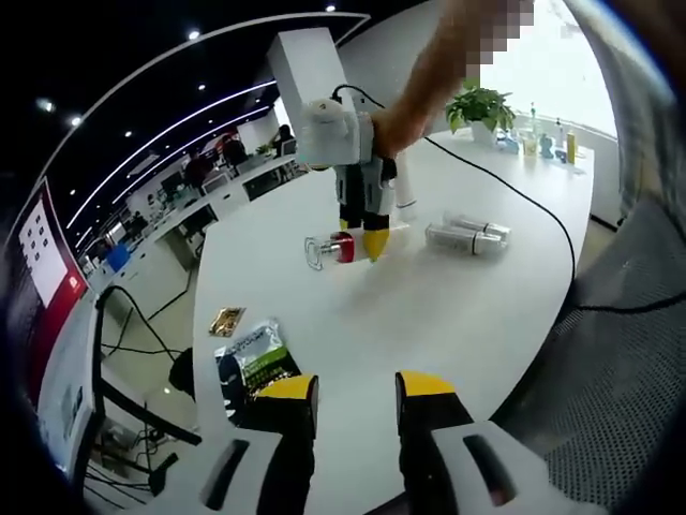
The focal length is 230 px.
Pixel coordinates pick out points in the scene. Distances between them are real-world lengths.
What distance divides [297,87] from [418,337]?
9.439 feet

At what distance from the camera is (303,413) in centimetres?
7.2

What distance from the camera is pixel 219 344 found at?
300 millimetres

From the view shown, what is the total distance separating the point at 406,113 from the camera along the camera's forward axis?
19.4 cm

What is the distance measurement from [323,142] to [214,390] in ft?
1.07

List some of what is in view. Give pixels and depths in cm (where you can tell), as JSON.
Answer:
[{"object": "black cable", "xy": [518, 192]}, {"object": "white table", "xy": [450, 322], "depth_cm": 23.3}, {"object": "small gold packet", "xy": [226, 319], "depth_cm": 34.4}, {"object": "potted plant", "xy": [479, 107], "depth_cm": 73.5}, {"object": "white bottle", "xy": [405, 197], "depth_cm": 40.0}]

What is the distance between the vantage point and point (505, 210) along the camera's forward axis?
1.218 ft

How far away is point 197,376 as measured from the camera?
0.841 feet

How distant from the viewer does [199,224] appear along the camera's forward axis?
2.58 meters

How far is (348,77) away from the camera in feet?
8.85

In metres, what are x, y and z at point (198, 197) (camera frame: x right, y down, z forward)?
(-2.279, -1.084, 2.636)

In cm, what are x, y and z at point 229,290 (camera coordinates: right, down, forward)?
(-25.3, 3.8, 41.4)

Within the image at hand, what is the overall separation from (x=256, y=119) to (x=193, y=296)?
4814 mm

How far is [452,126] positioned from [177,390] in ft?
8.01

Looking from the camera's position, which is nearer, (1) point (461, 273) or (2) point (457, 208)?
(1) point (461, 273)

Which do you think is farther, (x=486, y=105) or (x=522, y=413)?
(x=486, y=105)

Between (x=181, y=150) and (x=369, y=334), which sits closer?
(x=369, y=334)

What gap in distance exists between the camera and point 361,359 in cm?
23.0
